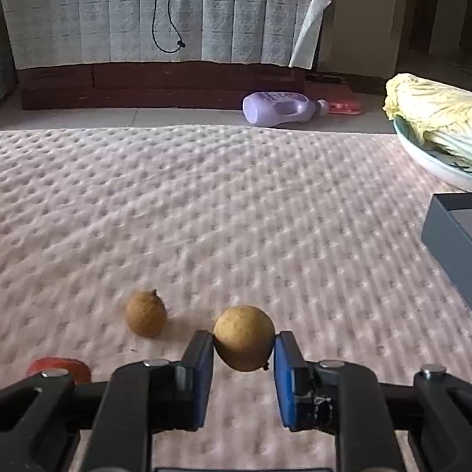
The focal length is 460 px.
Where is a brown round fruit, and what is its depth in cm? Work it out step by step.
Location: (243, 331)
Edges: (244, 305), (244, 371)
Apparent size = 371 − 305 = 66 px
Real size ≈ 2.3 cm
Distance = focal length × real size ÷ apparent size = 460 × 2.3 ÷ 66 = 16.0 cm
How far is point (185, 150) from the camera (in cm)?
44.9
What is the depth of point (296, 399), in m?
0.106
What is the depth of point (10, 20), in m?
1.468
